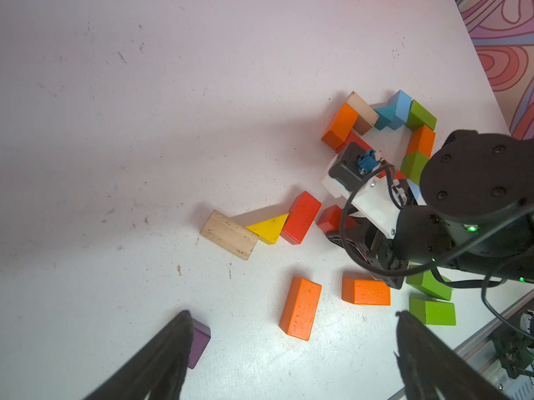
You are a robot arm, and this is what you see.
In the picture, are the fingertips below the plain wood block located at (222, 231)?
yes
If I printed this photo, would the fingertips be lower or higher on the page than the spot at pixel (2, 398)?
higher
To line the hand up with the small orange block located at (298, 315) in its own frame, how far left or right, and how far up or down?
0.8 cm right; 14.4 cm down
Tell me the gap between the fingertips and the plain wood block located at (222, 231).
17.1 cm
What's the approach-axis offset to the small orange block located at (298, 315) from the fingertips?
11.0 cm
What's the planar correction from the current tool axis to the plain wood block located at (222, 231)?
7.6 cm left; 5.6 cm down
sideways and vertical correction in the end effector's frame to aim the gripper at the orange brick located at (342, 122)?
7.9 cm right; 2.8 cm up
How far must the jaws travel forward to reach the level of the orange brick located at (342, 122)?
28.9 cm
